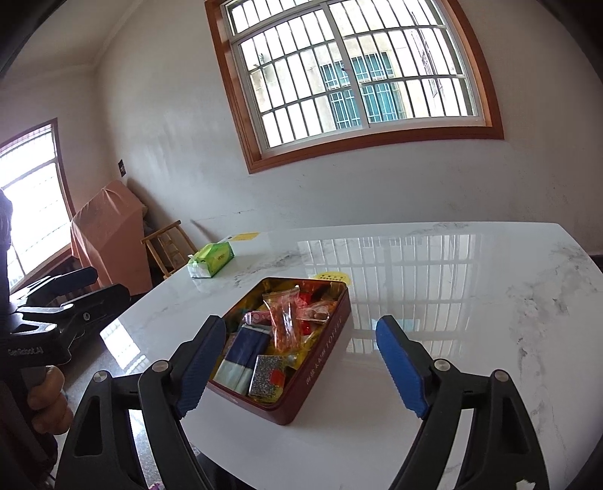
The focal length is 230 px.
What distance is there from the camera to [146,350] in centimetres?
39.7

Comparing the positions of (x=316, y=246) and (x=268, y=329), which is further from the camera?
(x=316, y=246)

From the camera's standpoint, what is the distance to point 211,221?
176.7cm

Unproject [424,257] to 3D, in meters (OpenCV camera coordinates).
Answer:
(0.274, 0.002, 0.460)

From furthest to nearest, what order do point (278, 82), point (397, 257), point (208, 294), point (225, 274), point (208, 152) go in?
point (208, 152), point (278, 82), point (225, 274), point (208, 294), point (397, 257)

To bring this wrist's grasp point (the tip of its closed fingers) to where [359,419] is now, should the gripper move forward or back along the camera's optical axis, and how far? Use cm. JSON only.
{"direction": "forward", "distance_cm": 7.6}

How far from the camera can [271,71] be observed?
121.1 cm

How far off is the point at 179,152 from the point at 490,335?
208.1 centimetres

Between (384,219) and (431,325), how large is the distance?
3.313 feet

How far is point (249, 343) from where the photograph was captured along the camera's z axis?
0.311m

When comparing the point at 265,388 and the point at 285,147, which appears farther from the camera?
the point at 285,147

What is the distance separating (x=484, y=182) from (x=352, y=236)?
0.891 meters

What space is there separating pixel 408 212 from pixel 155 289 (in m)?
1.228

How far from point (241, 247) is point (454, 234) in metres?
0.689

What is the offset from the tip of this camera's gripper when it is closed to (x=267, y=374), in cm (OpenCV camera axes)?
(-4.2, 10.9, 13.0)

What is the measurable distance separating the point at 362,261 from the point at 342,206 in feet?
2.722

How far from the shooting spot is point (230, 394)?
0.770 ft

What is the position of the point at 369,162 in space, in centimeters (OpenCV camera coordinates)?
(36.1, -49.2, 111.0)

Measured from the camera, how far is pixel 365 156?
43.51 inches

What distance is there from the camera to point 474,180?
90.1cm

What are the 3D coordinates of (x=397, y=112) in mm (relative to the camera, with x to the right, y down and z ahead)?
(565, -835, 1075)

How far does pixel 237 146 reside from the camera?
136.8cm

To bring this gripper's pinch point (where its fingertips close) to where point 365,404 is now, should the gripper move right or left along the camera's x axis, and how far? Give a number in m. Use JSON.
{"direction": "right", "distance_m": 0.074}

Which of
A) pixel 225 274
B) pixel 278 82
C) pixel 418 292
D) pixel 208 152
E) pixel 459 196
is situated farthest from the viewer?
pixel 208 152

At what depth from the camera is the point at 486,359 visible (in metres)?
0.204

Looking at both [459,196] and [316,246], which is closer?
[316,246]

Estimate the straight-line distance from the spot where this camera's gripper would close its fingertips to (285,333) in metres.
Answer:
0.184
